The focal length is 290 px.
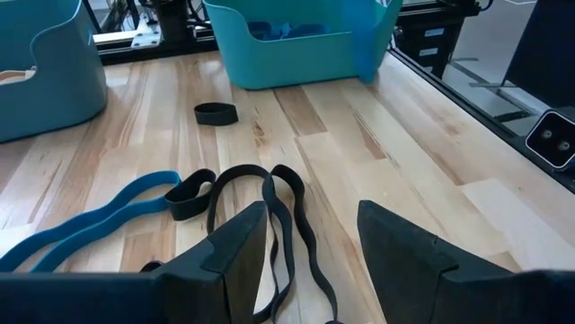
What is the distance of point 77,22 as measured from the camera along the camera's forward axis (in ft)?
1.10

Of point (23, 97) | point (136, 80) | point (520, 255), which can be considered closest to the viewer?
point (520, 255)

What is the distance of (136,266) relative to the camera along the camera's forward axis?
0.756ft

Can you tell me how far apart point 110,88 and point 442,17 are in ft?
2.19

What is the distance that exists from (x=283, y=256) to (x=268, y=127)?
0.18 meters

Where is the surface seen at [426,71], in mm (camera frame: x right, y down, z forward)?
(216, -147, 457)

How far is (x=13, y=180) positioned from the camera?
30.8cm

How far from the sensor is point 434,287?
6.1 centimetres

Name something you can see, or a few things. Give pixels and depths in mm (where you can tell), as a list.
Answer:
- small black ring [216, 113]
- blue strip [99, 220]: 259 mm

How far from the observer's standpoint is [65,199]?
11.27 inches

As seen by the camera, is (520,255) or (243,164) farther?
(243,164)

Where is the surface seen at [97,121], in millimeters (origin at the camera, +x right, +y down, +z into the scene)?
(-259, -59, 389)

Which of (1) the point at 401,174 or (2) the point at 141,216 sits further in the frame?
(1) the point at 401,174

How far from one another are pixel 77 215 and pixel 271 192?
171mm

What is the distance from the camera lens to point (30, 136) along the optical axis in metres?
0.37

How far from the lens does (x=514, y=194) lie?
269 mm

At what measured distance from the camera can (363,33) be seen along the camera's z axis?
0.39 meters

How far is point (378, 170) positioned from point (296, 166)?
3.37 inches
